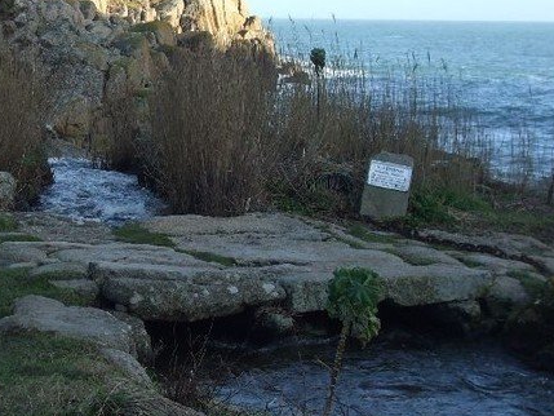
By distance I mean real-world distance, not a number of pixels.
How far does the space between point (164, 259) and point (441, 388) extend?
101 inches

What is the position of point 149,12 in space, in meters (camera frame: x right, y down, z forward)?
(-5.96, -9.18, 49.29)

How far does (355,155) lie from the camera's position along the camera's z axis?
46.6ft

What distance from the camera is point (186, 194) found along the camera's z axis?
12688mm

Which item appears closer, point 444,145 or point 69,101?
point 444,145

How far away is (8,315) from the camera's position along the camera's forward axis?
24.2 ft

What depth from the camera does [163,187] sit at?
13.3m

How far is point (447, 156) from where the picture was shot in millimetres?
14927

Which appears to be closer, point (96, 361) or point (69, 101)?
point (96, 361)

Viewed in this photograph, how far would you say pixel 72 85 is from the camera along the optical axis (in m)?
19.0

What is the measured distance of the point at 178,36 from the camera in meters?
30.1

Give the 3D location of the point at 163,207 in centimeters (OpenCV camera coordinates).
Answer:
(-141, -1, 1321)

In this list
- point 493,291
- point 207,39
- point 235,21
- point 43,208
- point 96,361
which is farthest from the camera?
point 235,21

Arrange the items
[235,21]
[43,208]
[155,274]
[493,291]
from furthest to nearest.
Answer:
[235,21] → [43,208] → [493,291] → [155,274]

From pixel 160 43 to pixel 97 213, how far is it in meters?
13.8

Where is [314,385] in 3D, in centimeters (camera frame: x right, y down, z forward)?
(26, 130, 809)

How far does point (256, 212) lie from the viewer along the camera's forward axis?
12.5 meters

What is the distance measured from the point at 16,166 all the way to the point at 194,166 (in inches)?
95.4

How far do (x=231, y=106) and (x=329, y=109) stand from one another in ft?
6.87

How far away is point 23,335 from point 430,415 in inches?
117

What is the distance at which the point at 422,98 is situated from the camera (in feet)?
51.7

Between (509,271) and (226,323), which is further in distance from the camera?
(509,271)

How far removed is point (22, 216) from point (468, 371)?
5325 mm
